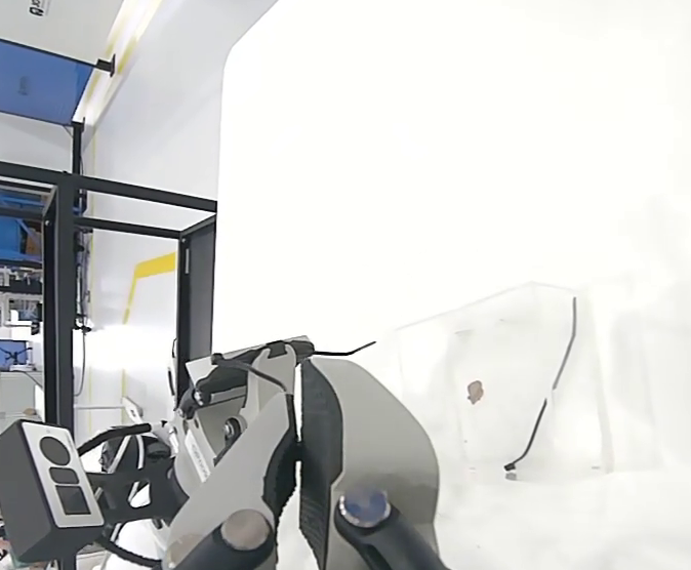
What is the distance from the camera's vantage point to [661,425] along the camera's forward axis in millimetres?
217

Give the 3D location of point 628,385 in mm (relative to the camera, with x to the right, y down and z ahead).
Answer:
(132, 48, 231)

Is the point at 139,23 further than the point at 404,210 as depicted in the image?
Yes

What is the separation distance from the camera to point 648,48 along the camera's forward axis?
0.244 m

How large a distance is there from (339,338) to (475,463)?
0.523ft

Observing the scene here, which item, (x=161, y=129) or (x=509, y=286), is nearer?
(x=509, y=286)

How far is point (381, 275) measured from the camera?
1.246ft

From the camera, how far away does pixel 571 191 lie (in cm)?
26.7

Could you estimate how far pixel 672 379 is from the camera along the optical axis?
21.7 cm

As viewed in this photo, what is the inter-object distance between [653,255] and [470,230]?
108 mm

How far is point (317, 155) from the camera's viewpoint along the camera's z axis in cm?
46.5

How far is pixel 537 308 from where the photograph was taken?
274mm

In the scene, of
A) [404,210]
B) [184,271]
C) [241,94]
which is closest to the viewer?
[404,210]

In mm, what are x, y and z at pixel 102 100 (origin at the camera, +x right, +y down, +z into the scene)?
(-1721, -1278, 3548)

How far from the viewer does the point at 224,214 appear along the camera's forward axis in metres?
0.615

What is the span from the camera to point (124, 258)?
2.929 meters

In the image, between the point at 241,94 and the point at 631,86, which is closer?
the point at 631,86

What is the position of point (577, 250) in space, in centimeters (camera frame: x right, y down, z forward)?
(11.7, -1.6, 26.1)

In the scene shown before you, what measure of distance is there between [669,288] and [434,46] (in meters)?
0.227

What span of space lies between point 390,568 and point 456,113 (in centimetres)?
31.2

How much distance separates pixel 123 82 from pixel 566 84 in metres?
3.557

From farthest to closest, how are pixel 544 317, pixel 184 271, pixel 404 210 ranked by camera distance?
1. pixel 184 271
2. pixel 404 210
3. pixel 544 317

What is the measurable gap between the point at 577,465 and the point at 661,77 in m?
0.186
